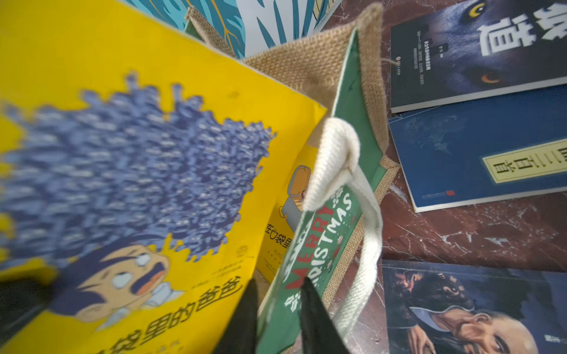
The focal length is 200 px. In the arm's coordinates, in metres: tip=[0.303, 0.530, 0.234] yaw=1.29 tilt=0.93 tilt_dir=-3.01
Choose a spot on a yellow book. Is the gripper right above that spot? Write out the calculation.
Yellow book: pixel (152, 140)
Going straight down, the gripper lands at: (354, 267)
Gap right in the picture ≈ -0.011 m
Gap up in the picture ≈ 0.044 m
Picture right, in the arm's axes = (cos(yaw), sin(yaw)) = (cos(1.29), sin(1.29)) = (0.277, 0.961)
Picture up, in the arm's axes = (-sin(yaw), cos(yaw)) = (-0.961, 0.277)
Move = gap right × picture right + gap up × picture up = -0.011 × (0.277, 0.961) + 0.044 × (-0.961, 0.277) = (-0.045, 0.002) m
New position = tip + move = (0.303, 0.530) + (-0.045, 0.002) = (0.258, 0.532) m
Distance to move = √((-0.045)² + 0.002²) = 0.045 m
Lined up (within 0.02 m)? 0.045 ≥ 0.02, so no
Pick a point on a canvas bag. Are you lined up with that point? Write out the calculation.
Canvas bag: pixel (311, 63)
Going straight down, the gripper lands at: (354, 267)
Gap right in the picture ≈ 0.025 m, ignoring height (the point only appears left of the landing spot because of the viewpoint)
Gap up in the picture ≈ 0.111 m
Picture right, in the arm's axes = (cos(yaw), sin(yaw)) = (cos(1.29), sin(1.29)) = (0.277, 0.961)
Picture up, in the arm's axes = (-sin(yaw), cos(yaw)) = (-0.961, 0.277)
Move = gap right × picture right + gap up × picture up = 0.025 × (0.277, 0.961) + 0.111 × (-0.961, 0.277) = (-0.100, 0.055) m
New position = tip + move = (0.303, 0.530) + (-0.100, 0.055) = (0.203, 0.585) m
Distance to move = √((-0.100)² + 0.055²) = 0.114 m
Lined up (within 0.02 m)? 0.114 ≥ 0.02, so no
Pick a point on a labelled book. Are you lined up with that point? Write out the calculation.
Labelled book: pixel (483, 48)
Going straight down, the gripper lands at: (354, 267)
Gap right in the picture ≈ 0.187 m
Gap up in the picture ≈ 0.240 m
Picture right, in the arm's axes = (cos(yaw), sin(yaw)) = (cos(1.29), sin(1.29)) = (0.277, 0.961)
Picture up, in the arm's axes = (-sin(yaw), cos(yaw)) = (-0.961, 0.277)
Move = gap right × picture right + gap up × picture up = 0.187 × (0.277, 0.961) + 0.240 × (-0.961, 0.277) = (-0.179, 0.246) m
New position = tip + move = (0.303, 0.530) + (-0.179, 0.246) = (0.124, 0.776) m
Distance to move = √((-0.179)² + 0.246²) = 0.304 m
Lined up (within 0.02 m)? 0.304 ≥ 0.02, so no
